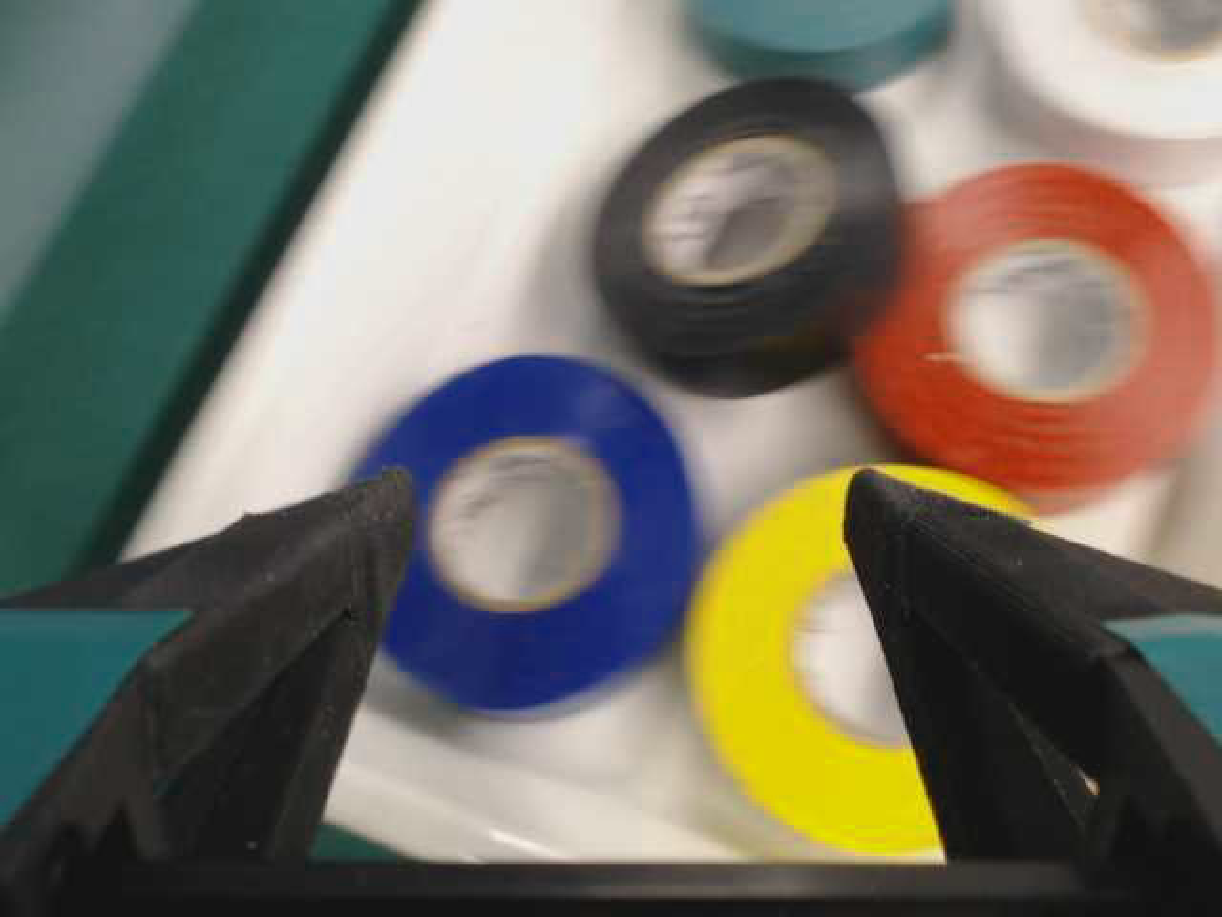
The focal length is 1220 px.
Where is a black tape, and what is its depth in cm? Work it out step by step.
Position in the image: (745, 335)
Edge pixels: (611, 310), (891, 170)
Apparent size = sqrt((891 - 611)^2 + (310 - 170)^2) = 313 px
Physical size: about 6.3 cm
Depth = focal length * physical size / apparent size = 1220 * 6.3 / 313 = 24.6 cm
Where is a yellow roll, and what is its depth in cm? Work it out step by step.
Position in the image: (837, 788)
Edge pixels: (760, 511), (832, 845)
Apparent size = sqrt((832 - 760)^2 + (845 - 511)^2) = 342 px
Physical size: about 6.4 cm
Depth = focal length * physical size / apparent size = 1220 * 6.4 / 342 = 22.8 cm
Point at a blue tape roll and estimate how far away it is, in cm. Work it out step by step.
Position in the image: (493, 658)
Edge pixels: (511, 360), (555, 699)
Apparent size = sqrt((555 - 511)^2 + (699 - 360)^2) = 342 px
Physical size: about 7.2 cm
Depth = focal length * physical size / apparent size = 1220 * 7.2 / 342 = 25.7 cm
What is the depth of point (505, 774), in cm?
24.2
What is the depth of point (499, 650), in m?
0.24
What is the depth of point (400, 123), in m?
0.26
